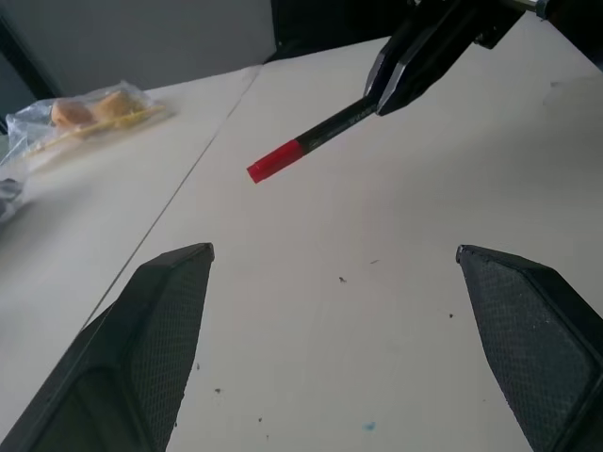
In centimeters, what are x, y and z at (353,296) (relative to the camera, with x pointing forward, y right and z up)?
(20.2, 2.8, -3.7)

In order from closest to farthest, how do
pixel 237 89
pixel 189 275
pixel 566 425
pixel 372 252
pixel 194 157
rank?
1. pixel 566 425
2. pixel 189 275
3. pixel 372 252
4. pixel 194 157
5. pixel 237 89

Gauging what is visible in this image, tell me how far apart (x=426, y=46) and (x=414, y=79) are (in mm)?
16

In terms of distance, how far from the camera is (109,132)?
495mm

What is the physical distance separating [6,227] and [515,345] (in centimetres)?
45.2

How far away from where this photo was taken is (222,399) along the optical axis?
6.80 inches

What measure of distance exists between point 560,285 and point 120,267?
10.75 inches

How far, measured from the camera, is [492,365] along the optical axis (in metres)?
0.085

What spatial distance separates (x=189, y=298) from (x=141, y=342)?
22 mm

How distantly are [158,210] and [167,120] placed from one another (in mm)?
229

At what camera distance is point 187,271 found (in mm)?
82

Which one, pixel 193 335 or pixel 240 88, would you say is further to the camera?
pixel 240 88

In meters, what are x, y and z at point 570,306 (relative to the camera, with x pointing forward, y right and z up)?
(0.066, 0.048, -0.014)

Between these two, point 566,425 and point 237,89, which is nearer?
point 566,425

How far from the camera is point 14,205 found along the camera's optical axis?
1.259ft

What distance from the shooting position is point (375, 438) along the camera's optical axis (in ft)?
0.483

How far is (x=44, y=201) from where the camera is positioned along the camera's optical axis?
0.396 m

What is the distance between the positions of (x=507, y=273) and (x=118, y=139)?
0.514m

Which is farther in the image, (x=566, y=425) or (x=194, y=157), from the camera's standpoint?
(x=194, y=157)

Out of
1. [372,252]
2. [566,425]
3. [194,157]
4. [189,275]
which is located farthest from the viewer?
[194,157]

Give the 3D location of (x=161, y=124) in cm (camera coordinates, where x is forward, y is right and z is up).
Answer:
(49.2, -18.7, 13.8)

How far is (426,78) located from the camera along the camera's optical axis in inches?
7.32

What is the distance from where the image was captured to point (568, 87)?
1.035ft
